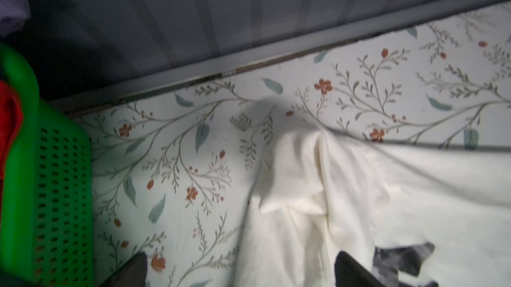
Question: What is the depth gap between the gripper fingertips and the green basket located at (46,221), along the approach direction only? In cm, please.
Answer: 5.1 centimeters.

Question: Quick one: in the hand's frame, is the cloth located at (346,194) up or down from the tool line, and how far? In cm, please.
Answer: Down 2.8 centimeters.

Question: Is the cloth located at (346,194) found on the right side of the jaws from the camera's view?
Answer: Yes.

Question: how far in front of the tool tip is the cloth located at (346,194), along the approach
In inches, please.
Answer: 3.4 inches.

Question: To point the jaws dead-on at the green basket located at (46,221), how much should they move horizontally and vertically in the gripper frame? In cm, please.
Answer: Left 14.9 centimeters and down 2.1 centimeters.

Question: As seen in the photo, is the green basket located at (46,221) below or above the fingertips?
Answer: Above.

